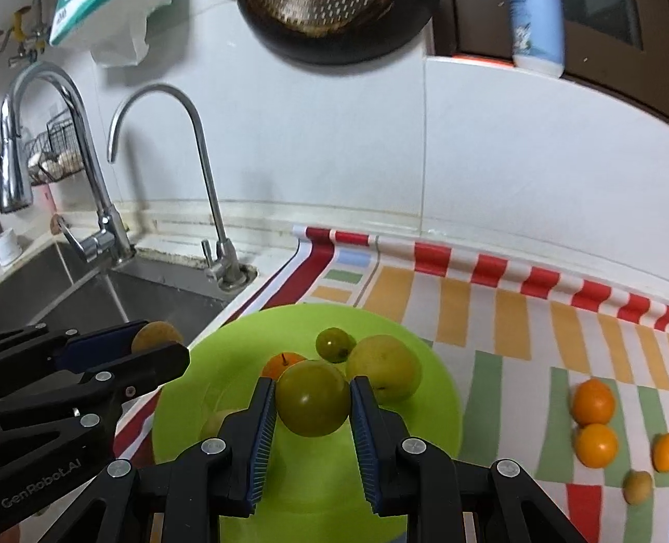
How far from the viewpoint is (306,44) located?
0.895 ft

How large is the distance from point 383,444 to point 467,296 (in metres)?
0.291

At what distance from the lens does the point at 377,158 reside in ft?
1.142

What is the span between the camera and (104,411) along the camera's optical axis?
0.082 metres

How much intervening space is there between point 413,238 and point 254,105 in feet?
0.839

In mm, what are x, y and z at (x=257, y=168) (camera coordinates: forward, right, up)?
(414, -103, 141)

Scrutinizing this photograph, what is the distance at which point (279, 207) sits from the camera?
431 mm

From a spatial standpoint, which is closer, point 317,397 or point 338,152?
point 317,397

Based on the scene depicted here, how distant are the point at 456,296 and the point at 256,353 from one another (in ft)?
0.715

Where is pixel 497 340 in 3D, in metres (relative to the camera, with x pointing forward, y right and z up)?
(0.272, 0.156, -0.062)

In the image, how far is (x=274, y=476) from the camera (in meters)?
0.171

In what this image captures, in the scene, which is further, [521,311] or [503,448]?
[521,311]

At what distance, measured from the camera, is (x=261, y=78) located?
33.7cm

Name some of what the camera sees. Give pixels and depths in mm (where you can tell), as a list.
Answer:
- tan fruit [638,486]
- striped mat [516,315]: 300 mm
- round green fruit [312,397]: 103 mm

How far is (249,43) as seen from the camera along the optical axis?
1.027 feet

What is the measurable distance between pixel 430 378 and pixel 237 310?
0.211 meters

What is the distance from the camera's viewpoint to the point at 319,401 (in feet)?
0.337

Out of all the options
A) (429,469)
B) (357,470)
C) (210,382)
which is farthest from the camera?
(210,382)
